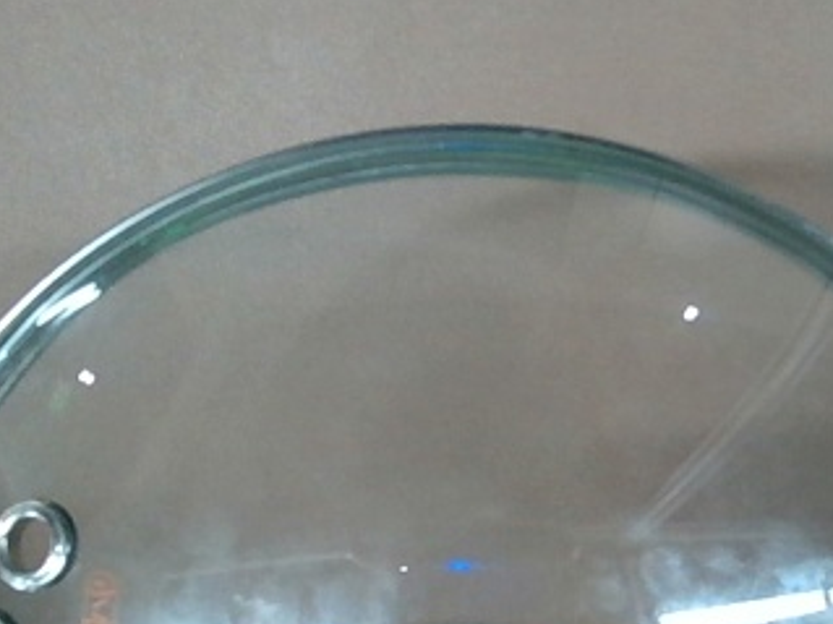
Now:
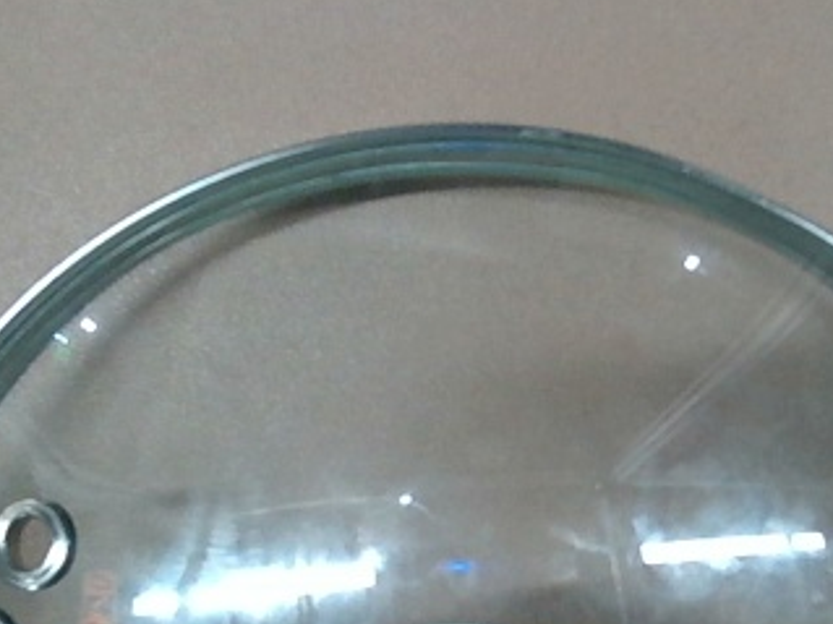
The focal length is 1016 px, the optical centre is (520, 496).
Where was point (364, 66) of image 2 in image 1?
[481, 115]
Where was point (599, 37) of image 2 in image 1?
[622, 98]
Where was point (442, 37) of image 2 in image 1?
[528, 98]
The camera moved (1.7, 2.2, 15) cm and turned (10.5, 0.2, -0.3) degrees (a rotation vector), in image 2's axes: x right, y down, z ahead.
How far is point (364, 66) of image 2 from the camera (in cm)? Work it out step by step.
Same point in image 1: (481, 115)
Lens distortion: small
With the camera's turn undone = (481, 115) rotated by (-10.5, -0.2, 0.3) degrees = (481, 316)
Shift in y = 316 − 66 = 250 px
Pixels from centre = 316 − 496 = -180 px
Depth = (focal length × move down − pixels from centre × move ahead) ÷ shift = (1016 × 2.2 − (-180) × 15) ÷ 250 = (2235.2 − (-2700)) ÷ 250 = 4935.2 ÷ 250 = 19.7 cm
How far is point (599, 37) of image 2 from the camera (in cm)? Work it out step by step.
Same point in image 1: (622, 98)
Lens distortion: small
With the camera's turn undone = (622, 98) rotated by (-10.5, -0.2, 0.3) degrees = (615, 301)
Shift in y = 301 − 37 = 264 px
Pixels from centre = 301 − 496 = -195 px
Depth = (focal length × move down − pixels from centre × move ahead) ÷ shift = (1016 × 2.2 − (-195) × 15) ÷ 264 = (2235.2 − (-2925)) ÷ 264 = 5160.2 ÷ 264 = 19.5 cm
